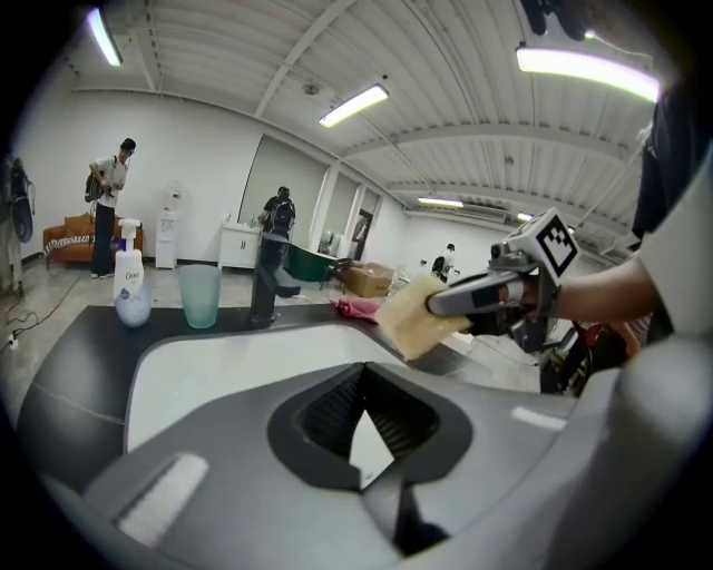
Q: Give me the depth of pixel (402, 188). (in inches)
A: Roughly 161.0 in.
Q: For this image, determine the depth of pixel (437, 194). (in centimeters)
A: Roughly 364.4 cm.
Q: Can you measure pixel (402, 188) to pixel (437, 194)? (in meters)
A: Roughly 0.937 m.
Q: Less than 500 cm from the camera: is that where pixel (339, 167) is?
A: Yes.
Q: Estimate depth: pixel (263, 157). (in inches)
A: Roughly 96.7 in.
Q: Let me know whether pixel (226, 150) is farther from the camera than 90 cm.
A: Yes.
